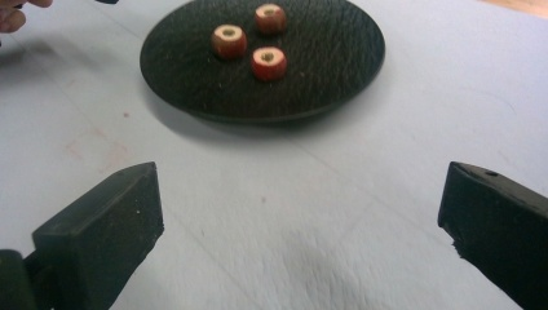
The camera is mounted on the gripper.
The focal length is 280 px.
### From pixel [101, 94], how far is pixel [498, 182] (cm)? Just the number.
27.6

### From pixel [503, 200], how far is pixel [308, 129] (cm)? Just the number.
14.7

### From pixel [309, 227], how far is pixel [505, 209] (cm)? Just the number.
10.6

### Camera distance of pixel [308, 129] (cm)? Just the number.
21.0

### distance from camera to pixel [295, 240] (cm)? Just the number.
16.0

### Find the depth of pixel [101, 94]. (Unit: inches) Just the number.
9.6

